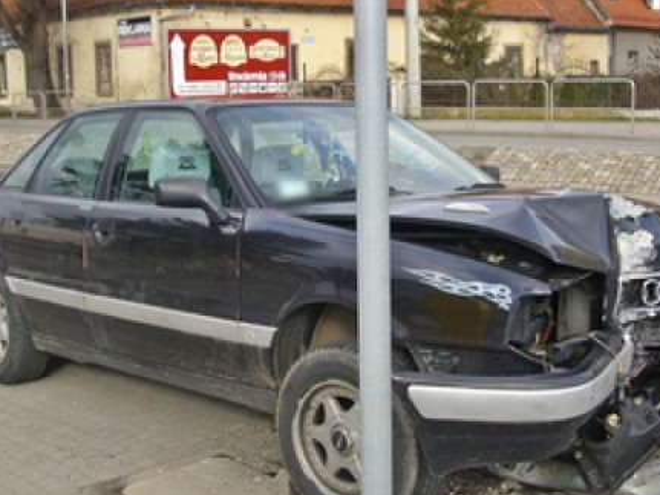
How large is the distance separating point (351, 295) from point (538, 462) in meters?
0.96

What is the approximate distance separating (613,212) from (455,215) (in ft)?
2.19

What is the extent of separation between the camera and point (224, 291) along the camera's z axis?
4484mm

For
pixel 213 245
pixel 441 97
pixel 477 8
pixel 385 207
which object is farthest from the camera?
pixel 477 8

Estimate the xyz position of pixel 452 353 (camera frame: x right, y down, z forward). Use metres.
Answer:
(0.45, 0.38, 3.63)

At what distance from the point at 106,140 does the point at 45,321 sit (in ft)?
3.56

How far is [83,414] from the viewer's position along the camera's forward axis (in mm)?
5537

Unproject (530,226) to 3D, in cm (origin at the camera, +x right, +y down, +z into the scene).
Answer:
(75, -8, 372)

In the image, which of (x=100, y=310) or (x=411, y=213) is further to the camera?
(x=100, y=310)

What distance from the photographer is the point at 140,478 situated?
4596 millimetres

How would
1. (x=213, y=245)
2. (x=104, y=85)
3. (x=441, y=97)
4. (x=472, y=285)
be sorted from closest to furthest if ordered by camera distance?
(x=472, y=285) → (x=213, y=245) → (x=441, y=97) → (x=104, y=85)

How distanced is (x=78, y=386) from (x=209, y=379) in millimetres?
1670

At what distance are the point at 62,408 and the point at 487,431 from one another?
2.99 meters

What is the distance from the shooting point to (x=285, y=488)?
4.28 meters

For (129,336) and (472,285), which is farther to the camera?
(129,336)

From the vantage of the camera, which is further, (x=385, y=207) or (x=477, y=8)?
(x=477, y=8)

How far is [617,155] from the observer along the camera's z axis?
48.9 ft

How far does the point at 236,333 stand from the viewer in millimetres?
4439

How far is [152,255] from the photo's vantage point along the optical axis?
191 inches

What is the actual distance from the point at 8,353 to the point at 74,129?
1.40 metres

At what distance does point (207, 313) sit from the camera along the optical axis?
15.0 ft

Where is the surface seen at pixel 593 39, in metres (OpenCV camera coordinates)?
(13.59, -10.74, 51.12)

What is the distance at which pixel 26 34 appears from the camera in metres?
45.8
